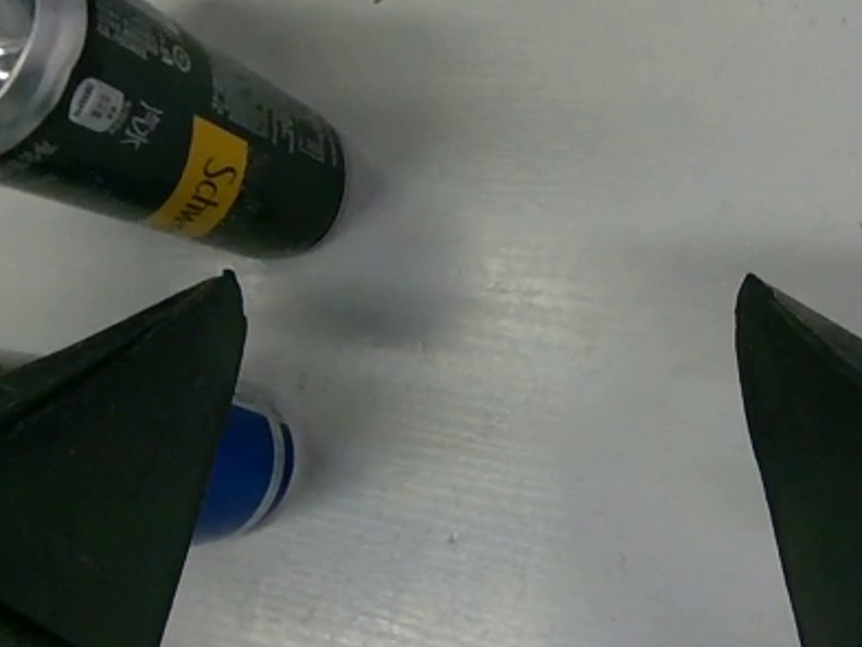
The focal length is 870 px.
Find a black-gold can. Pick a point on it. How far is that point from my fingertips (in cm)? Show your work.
Where the fingertips would meet: pixel (484, 305), depth ≈ 14.9 cm
Black-gold can: pixel (23, 71), depth ≈ 17.8 cm
Forward = object depth − fingertip depth = 17.8 − 14.9 = 2.9 cm
Right of the fingertips ≈ -9.7 cm
Down from the fingertips ≈ -4.5 cm
Distance = √(forward² + right² + down²) = √(2.9² + (-9.7)² + (-4.5)²) = 11.1 cm
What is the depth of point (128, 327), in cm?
11.7
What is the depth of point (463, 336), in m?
0.287
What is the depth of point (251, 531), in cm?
28.5
